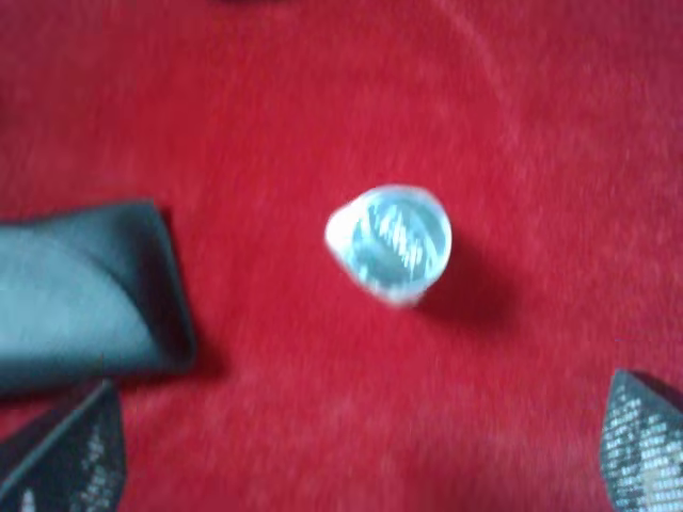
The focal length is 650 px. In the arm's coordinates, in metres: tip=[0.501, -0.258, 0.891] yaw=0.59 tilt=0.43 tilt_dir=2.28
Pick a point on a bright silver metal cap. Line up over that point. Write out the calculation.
Bright silver metal cap: pixel (387, 237)
Where the gripper would land: (355, 339)
Gap right in the picture: about 0.009 m
Gap up in the picture: about 0.039 m
Picture right, in the arm's axes = (cos(yaw), sin(yaw)) = (cos(0.59), sin(0.59)) = (0.831, 0.556)
Picture up, in the arm's axes = (-sin(yaw), cos(yaw)) = (-0.556, 0.831)
Move = gap right * picture right + gap up * picture up = 0.009 * (0.831, 0.556) + 0.039 * (-0.556, 0.831) = (-0.014, 0.037) m
New position = tip + move = (0.501, -0.258) + (-0.014, 0.037) = (0.487, -0.221) m
Length of the move = sqrt((-0.014)^2 + 0.037^2) = 0.040 m
Lined up to begin with (within 0.02 m)? 0.040 >= 0.02, so no
